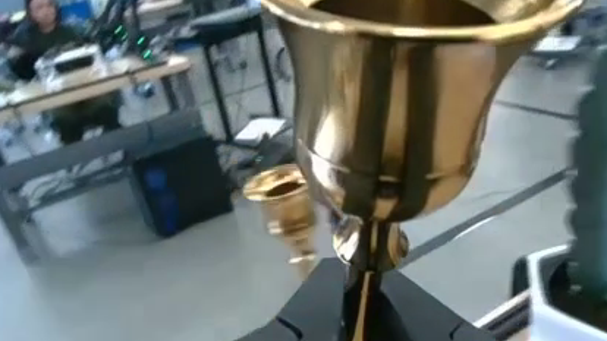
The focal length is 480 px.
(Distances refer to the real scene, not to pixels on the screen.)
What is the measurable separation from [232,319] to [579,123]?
5.933 ft

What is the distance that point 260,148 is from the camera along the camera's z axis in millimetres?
3310

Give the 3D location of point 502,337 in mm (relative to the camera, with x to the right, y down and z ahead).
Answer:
(228, 191, 527)

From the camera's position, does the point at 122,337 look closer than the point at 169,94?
Yes

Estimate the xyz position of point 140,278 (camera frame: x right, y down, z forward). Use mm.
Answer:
(-806, 538, 2329)

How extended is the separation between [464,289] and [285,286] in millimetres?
754

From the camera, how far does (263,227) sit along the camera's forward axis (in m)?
2.553

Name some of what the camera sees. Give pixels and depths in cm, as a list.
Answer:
- seated person (38, 18): 285.4 cm

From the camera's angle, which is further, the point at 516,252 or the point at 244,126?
the point at 244,126

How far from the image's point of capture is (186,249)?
8.164ft

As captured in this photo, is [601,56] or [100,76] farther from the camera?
[100,76]

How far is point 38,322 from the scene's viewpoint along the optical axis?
7.034ft

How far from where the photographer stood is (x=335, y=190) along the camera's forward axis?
0.078 metres

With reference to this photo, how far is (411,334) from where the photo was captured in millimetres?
68

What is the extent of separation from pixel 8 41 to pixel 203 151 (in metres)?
1.350

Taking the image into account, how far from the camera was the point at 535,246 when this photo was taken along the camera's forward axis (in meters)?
2.016

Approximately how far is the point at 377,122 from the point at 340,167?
0.035 feet

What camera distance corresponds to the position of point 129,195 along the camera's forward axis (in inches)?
127.52
